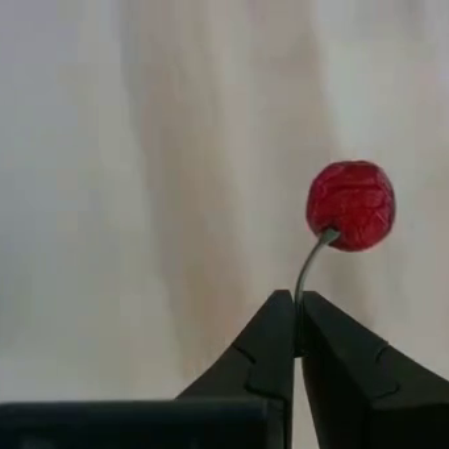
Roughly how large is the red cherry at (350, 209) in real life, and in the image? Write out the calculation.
Physical size ≈ 2.5 cm
Edge pixels: (350, 161), (350, 252)
Size in pixels = 252 − 161 = 91 px
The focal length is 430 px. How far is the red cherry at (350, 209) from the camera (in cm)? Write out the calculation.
Distance from the camera = focal length × physical size / size in pixels = 430 × 2.5 / 91 = 11.8 cm
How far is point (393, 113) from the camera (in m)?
0.172
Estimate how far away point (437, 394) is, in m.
0.061
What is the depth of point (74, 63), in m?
0.160
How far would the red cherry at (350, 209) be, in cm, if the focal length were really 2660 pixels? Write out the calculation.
Distance from the camera = focal length × physical size / size in pixels = 2660 × 2.5 / 91 = 73.1 cm
